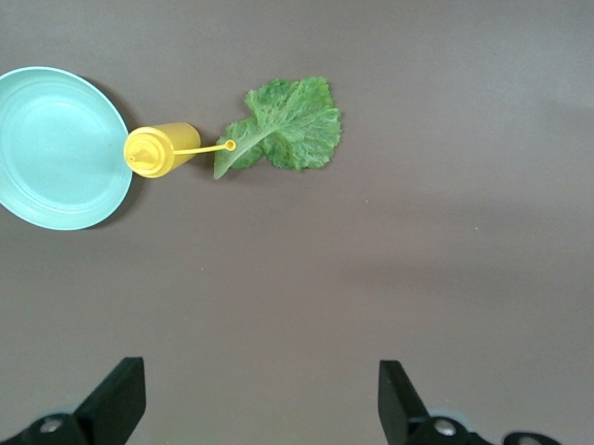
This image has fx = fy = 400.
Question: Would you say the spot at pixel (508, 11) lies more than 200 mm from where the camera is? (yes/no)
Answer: yes

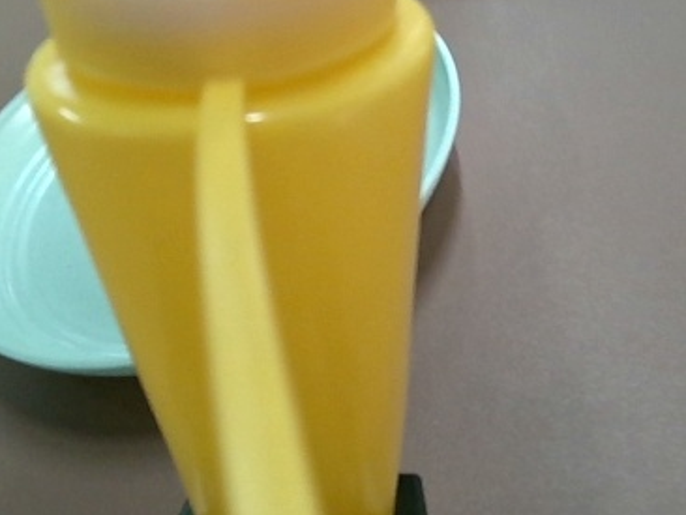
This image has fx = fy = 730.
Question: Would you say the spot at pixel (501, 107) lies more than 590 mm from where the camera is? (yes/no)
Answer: no

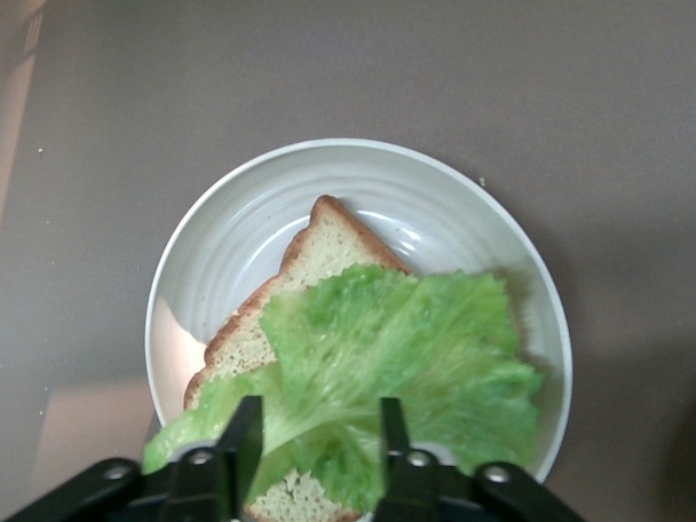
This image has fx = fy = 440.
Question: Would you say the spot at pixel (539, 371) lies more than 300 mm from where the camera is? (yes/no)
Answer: no

